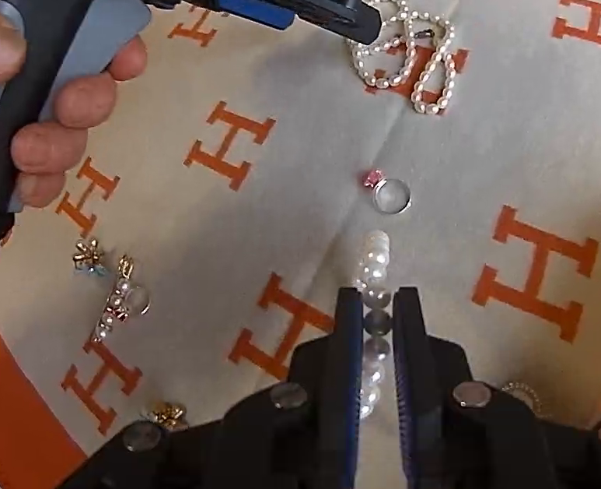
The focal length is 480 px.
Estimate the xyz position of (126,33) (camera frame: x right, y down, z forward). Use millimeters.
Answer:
(-62, -69, 145)

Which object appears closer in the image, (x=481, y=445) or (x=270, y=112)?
(x=481, y=445)

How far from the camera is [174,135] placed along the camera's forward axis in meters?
0.277

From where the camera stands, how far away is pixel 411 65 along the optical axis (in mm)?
230

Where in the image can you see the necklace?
(410, 61)

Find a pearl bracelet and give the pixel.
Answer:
(374, 263)

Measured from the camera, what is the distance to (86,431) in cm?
22.8

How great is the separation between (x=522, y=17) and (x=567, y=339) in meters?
0.174

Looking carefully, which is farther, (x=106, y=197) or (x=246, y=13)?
(x=106, y=197)

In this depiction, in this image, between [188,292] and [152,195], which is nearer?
[188,292]

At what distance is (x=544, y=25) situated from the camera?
21.2cm

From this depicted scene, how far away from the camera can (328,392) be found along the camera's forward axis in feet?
0.283

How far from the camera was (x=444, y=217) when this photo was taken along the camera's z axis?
198mm

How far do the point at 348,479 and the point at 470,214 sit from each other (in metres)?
0.147

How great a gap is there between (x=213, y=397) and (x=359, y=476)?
0.074 meters

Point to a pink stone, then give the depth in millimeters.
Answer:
(390, 193), 212 millimeters

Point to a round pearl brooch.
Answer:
[521,392]

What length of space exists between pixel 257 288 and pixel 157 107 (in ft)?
0.493

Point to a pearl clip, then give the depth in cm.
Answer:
(117, 303), 24.2 cm

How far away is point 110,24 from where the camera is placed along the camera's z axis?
138 millimetres

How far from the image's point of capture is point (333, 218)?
0.716 ft

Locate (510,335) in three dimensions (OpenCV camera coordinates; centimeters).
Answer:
(8.0, 3.8, 17.2)
